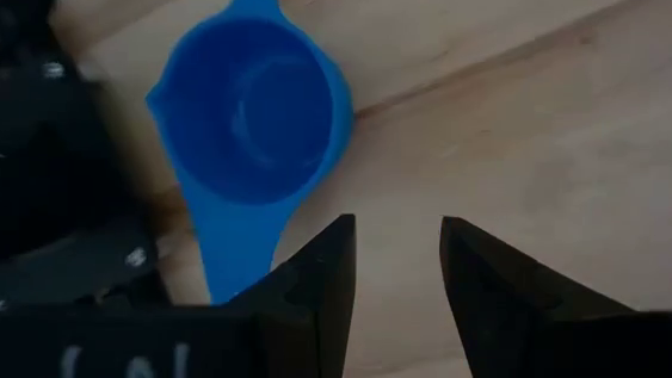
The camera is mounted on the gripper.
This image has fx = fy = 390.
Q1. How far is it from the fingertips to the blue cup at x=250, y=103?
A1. 0.124 metres

